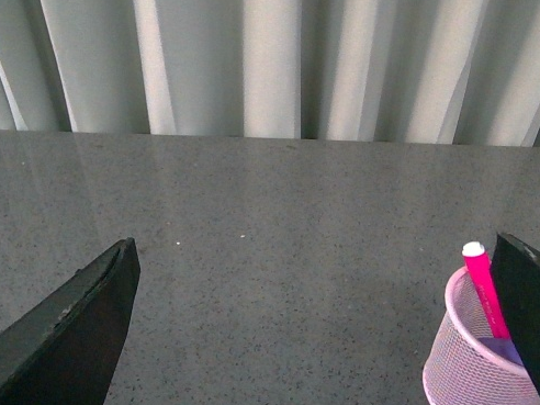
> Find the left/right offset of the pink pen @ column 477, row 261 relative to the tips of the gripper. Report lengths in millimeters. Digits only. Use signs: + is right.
120
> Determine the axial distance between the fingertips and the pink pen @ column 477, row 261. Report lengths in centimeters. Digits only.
12.3
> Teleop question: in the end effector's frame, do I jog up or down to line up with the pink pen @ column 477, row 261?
down
